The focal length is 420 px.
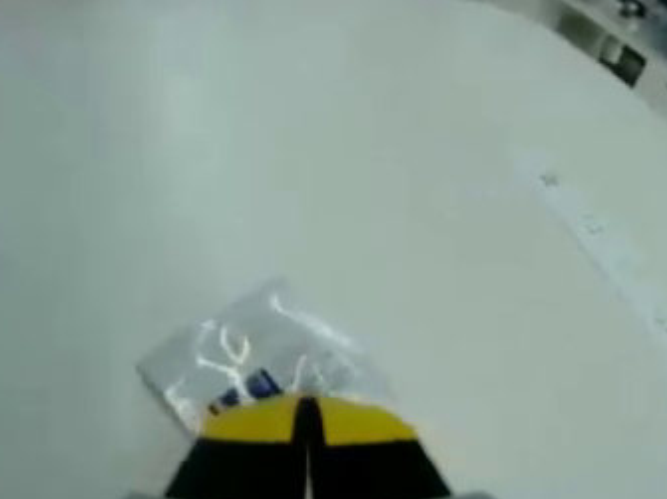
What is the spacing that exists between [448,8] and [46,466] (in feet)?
2.254

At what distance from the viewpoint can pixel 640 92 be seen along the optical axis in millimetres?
1499

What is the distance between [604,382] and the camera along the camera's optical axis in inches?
6.40

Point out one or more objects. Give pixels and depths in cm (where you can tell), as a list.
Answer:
- small clear sachet [247, 352]
- desk [267, 104]: 24.1 cm

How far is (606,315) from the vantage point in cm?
19.2

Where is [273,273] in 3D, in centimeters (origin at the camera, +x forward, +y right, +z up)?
(16.3, -2.3, -0.9)

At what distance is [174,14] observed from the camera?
0.313m

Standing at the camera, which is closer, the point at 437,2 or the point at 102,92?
the point at 102,92

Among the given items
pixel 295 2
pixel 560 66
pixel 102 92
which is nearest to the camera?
pixel 102 92

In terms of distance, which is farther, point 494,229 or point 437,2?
point 437,2

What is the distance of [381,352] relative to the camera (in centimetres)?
15.1

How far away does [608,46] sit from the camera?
2.038 meters

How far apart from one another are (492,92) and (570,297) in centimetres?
22.8

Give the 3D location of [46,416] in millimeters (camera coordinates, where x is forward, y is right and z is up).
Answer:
(102, -89, -56)

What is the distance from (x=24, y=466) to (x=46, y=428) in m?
0.016

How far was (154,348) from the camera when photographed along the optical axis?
13.0 cm

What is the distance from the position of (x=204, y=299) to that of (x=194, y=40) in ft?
0.768

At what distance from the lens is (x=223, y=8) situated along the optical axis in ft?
1.118
